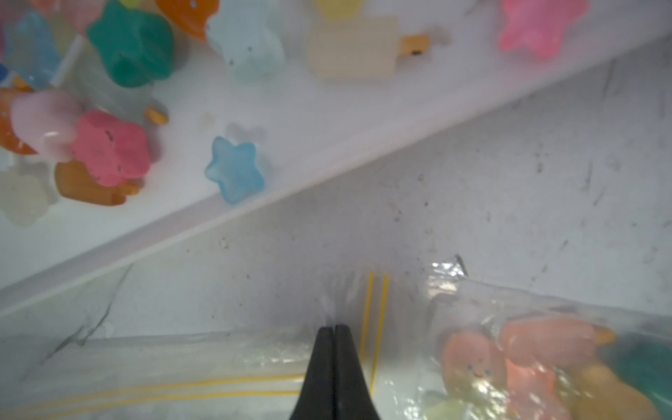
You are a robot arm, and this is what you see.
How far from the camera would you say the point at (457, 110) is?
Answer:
~77 mm
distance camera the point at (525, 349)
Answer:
~88 mm
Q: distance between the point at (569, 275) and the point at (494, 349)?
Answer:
~36 mm
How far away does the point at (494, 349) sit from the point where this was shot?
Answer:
~90 mm
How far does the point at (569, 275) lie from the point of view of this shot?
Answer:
~83 mm
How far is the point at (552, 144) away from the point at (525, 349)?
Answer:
~70 mm
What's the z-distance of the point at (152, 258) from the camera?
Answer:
~102 mm
